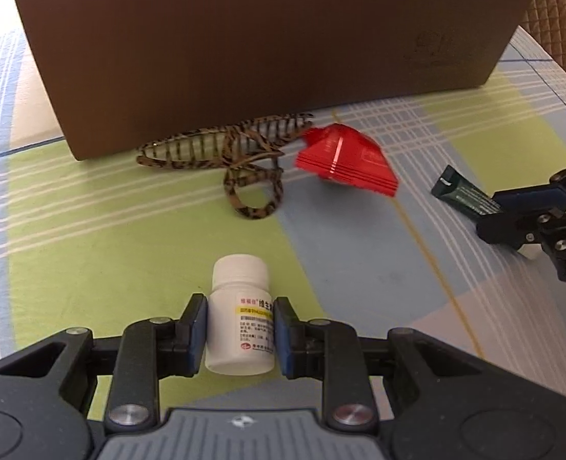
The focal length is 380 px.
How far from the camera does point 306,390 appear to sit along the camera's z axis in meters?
0.157

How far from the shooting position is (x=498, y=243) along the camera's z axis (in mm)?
208

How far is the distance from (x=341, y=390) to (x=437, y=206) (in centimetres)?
17.6

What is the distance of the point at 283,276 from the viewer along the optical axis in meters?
0.184

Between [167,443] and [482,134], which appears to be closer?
[167,443]

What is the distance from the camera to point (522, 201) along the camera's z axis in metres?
0.195

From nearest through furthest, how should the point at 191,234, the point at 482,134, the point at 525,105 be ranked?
the point at 191,234, the point at 482,134, the point at 525,105

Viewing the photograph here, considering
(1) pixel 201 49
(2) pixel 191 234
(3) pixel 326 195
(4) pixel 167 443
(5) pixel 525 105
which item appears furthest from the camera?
(5) pixel 525 105

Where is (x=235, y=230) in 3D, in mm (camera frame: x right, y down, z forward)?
(-24, 0, 193)

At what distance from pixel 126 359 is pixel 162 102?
0.479 ft

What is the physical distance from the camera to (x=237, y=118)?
8.63 inches

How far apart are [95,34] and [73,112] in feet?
0.154

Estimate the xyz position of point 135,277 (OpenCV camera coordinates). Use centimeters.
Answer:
(-7.0, 2.3, 17.2)

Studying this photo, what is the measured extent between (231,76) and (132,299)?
0.405 ft

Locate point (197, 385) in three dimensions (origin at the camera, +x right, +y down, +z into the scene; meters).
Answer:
(-0.035, 0.067, 0.151)

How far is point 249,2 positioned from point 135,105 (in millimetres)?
78

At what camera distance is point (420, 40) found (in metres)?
0.215

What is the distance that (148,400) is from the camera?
0.065 m

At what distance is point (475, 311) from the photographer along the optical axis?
0.187m

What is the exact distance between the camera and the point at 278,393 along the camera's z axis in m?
0.155

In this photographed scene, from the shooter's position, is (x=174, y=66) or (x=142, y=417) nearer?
(x=142, y=417)

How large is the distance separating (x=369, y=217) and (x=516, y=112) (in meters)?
0.210

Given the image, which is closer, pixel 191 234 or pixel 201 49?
pixel 201 49
